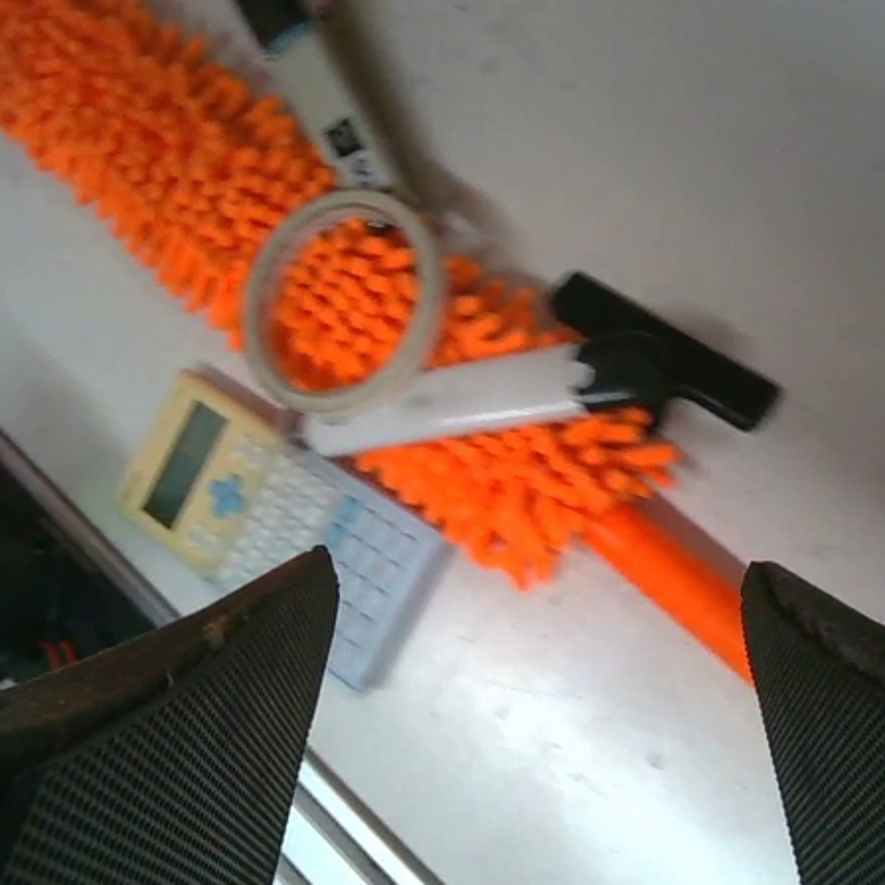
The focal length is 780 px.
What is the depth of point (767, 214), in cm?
30.9
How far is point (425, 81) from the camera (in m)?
0.360
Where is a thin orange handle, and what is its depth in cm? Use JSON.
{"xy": [635, 544], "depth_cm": 28.8}
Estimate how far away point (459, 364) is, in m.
0.300
